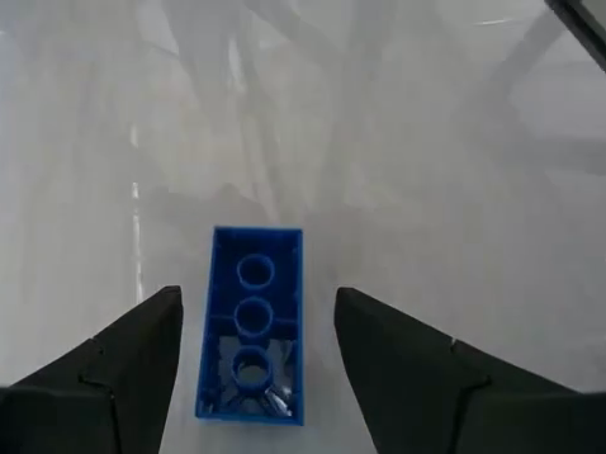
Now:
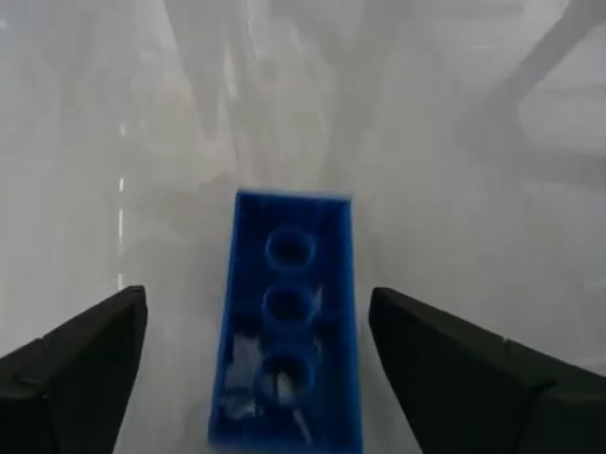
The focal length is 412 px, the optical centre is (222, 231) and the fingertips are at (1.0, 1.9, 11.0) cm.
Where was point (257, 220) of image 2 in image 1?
[230, 248]
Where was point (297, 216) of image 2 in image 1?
[261, 244]
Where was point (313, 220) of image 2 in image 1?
[274, 247]
